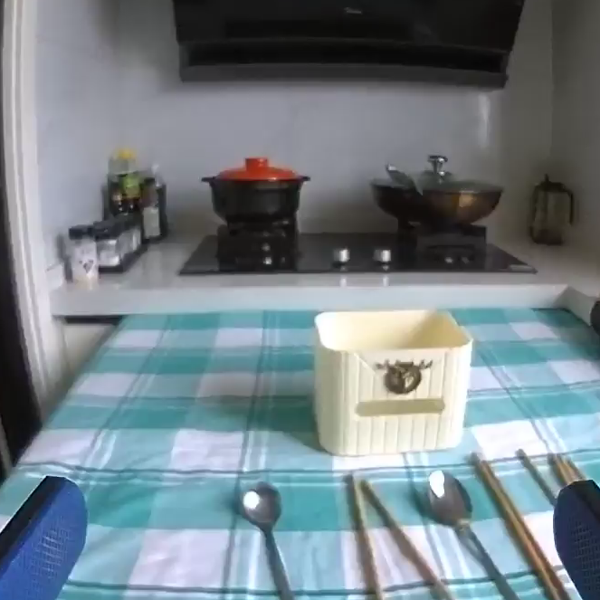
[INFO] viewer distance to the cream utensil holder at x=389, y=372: 56.8 centimeters
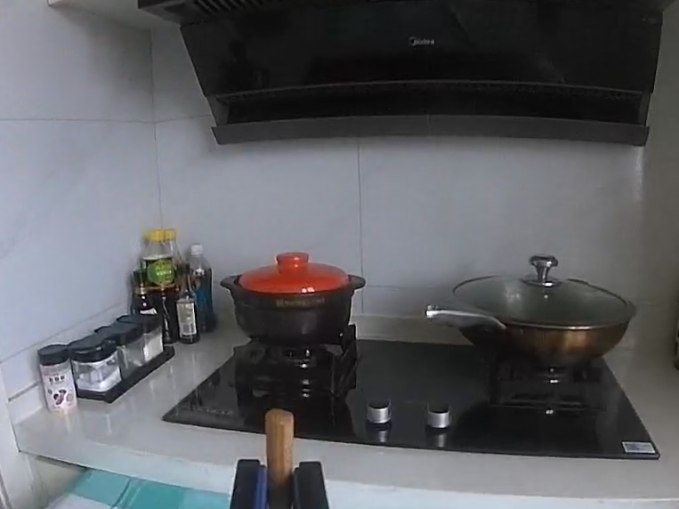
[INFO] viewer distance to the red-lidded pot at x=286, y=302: 88.2 centimeters
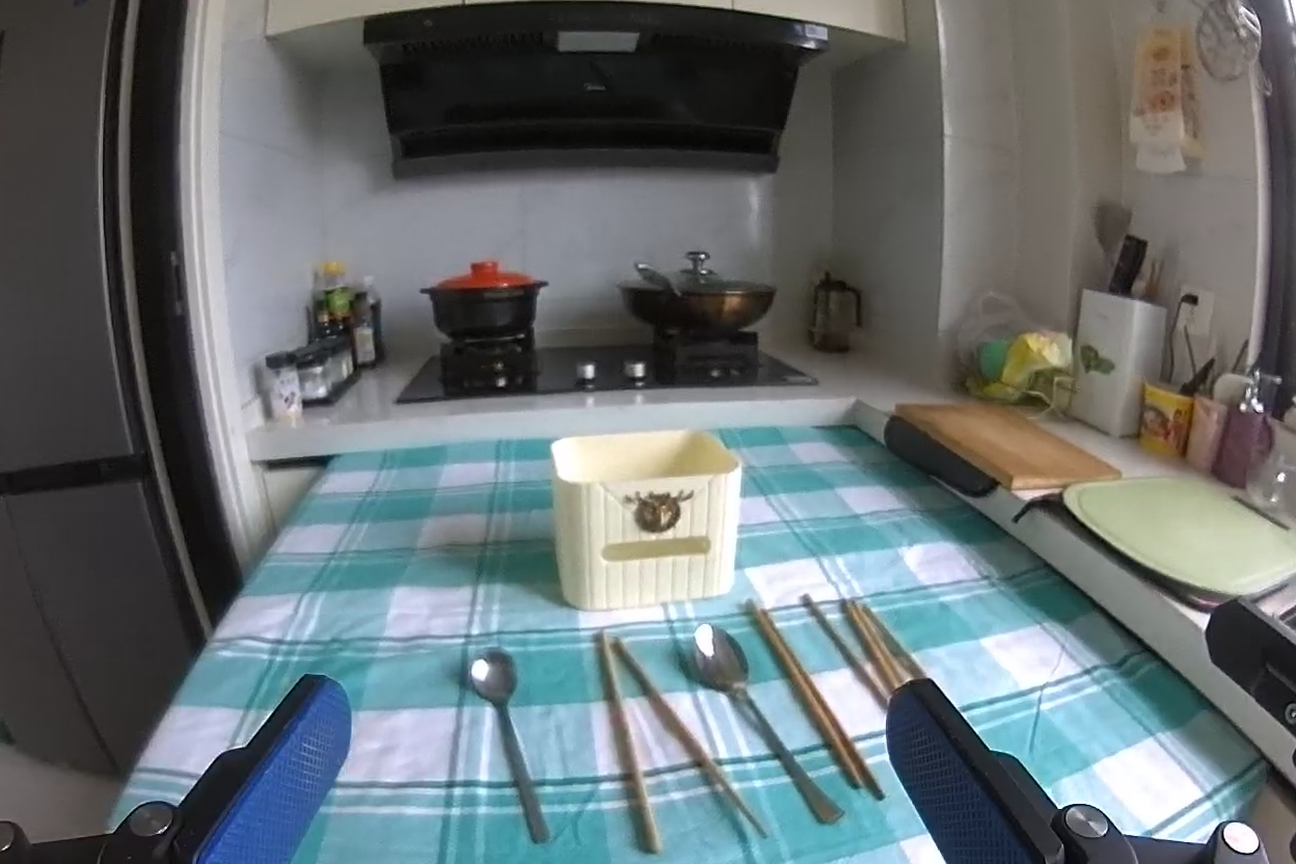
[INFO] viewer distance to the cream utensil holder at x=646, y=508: 54.3 centimeters
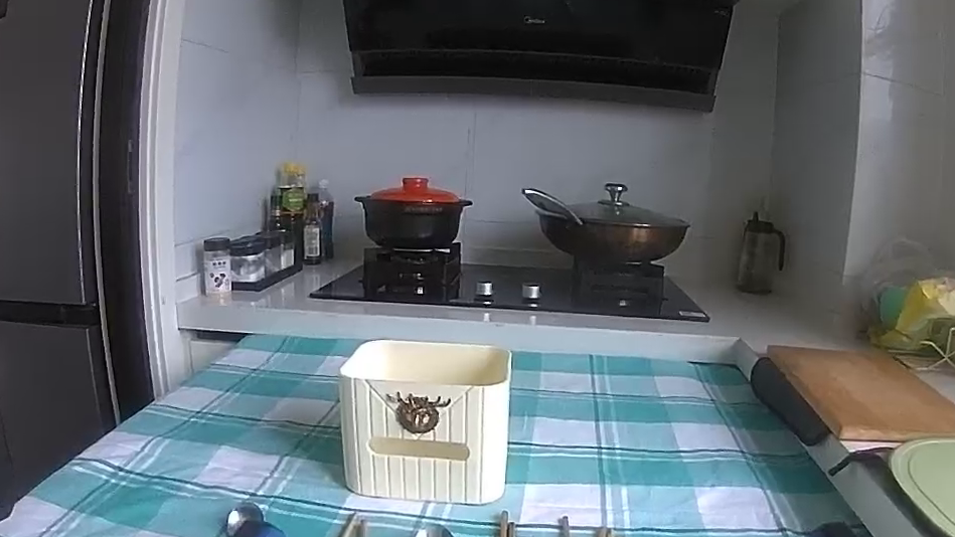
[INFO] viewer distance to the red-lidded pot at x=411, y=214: 122.0 centimeters
